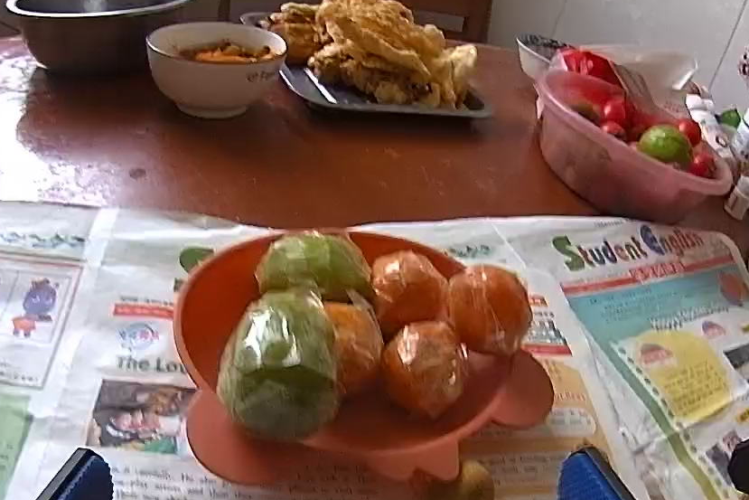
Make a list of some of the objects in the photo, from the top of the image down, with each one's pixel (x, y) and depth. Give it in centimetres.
1. white ceramic bowl: [198, 89], 39.1 cm
2. pink plastic basket: [610, 174], 41.1 cm
3. green plastic-wrapped fruit: [332, 265], 25.3 cm
4. plastic-wrapped orange: [407, 288], 25.3 cm
5. plastic-wrapped orange: [489, 306], 22.8 cm
6. plastic-wrapped orange: [359, 338], 22.8 cm
7. plastic-wrapped orange: [425, 365], 22.5 cm
8. green plastic-wrapped fruit: [277, 378], 17.0 cm
9. orange plastic bowl: [368, 429], 23.0 cm

